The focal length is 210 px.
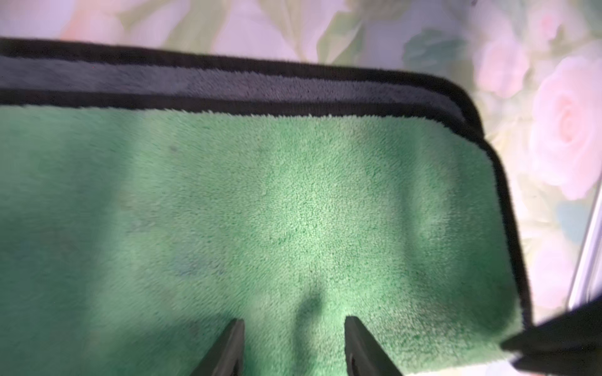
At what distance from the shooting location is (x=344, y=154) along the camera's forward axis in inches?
4.33

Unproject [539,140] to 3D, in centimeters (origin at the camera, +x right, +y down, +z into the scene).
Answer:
(16.7, -3.5, 14.4)

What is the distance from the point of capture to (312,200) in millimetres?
106

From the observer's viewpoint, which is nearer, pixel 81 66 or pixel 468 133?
pixel 81 66

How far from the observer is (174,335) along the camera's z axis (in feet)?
0.31

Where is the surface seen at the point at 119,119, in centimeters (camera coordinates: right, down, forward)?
(-7.7, -3.1, 9.1)

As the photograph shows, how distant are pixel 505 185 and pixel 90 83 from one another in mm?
224

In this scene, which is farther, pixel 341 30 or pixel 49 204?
pixel 341 30

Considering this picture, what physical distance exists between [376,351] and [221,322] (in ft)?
0.22

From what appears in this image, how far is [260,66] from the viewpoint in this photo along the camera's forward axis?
0.10 metres

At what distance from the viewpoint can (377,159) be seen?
0.371 feet

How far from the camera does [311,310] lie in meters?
0.11

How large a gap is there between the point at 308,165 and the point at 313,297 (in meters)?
0.06

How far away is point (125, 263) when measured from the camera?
92 millimetres

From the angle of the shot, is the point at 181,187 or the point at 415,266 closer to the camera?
the point at 181,187

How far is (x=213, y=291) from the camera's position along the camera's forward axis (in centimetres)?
9.7

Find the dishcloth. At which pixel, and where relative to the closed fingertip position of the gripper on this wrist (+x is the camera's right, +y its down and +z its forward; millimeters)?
[293, 211], offset (-2, -43, 10)

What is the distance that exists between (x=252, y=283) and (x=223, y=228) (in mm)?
28
